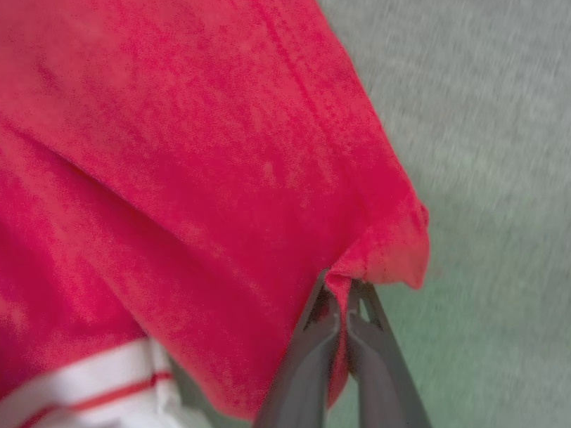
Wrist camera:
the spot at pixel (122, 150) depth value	11.6 centimeters
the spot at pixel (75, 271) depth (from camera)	12.1 centimeters
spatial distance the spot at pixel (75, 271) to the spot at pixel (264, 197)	6.5 centimeters
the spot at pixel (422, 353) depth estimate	12.1 centimeters
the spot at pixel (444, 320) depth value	12.0 centimeters
